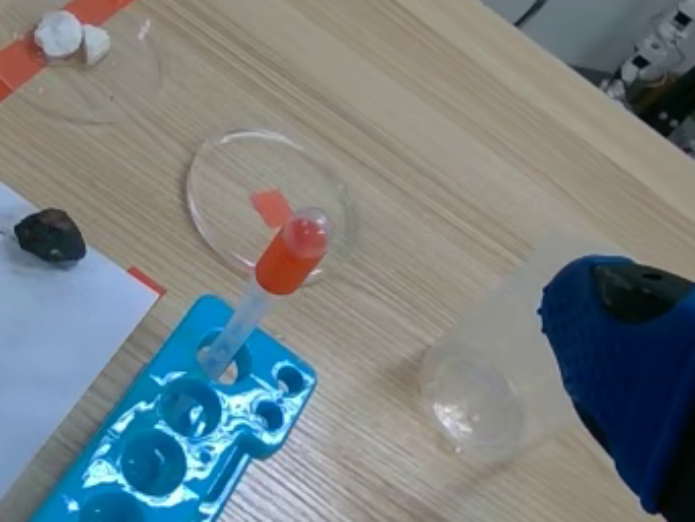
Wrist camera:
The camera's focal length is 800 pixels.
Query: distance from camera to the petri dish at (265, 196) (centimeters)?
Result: 40.6
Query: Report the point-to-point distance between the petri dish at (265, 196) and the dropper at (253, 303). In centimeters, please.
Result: 19.5
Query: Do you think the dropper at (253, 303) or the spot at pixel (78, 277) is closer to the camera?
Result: dropper at (253, 303)
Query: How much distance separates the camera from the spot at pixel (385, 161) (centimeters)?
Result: 46.2
